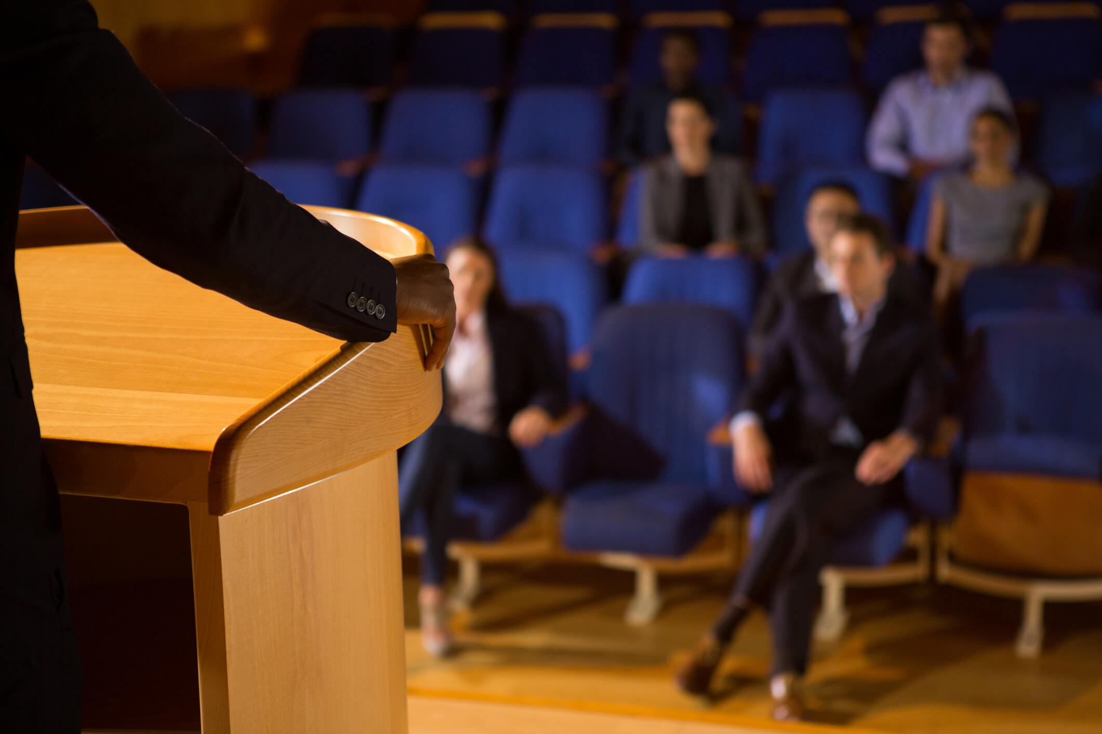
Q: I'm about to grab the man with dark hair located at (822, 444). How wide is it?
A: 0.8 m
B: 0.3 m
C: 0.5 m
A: C
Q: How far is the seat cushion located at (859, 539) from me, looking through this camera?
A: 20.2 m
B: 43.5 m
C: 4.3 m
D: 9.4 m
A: C
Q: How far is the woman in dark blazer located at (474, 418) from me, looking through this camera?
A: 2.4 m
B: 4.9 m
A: B
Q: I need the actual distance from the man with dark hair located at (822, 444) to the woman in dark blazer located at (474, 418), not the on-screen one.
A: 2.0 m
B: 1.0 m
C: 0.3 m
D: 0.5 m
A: B
